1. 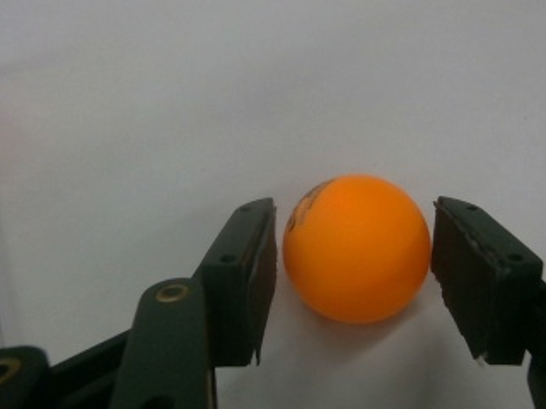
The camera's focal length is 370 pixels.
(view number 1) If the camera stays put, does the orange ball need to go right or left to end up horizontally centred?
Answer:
Left.
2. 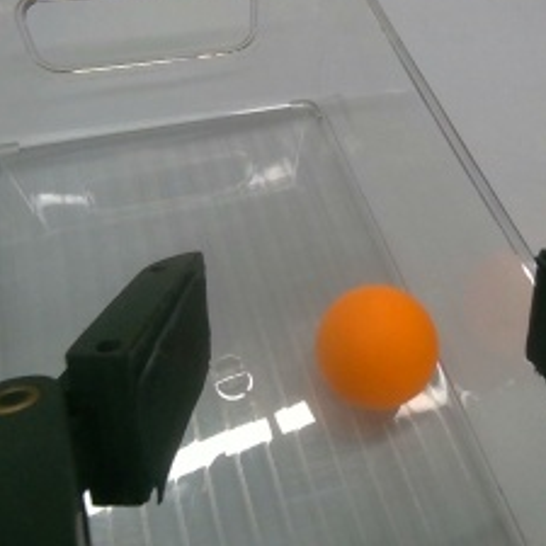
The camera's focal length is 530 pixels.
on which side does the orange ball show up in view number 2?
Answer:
Right.
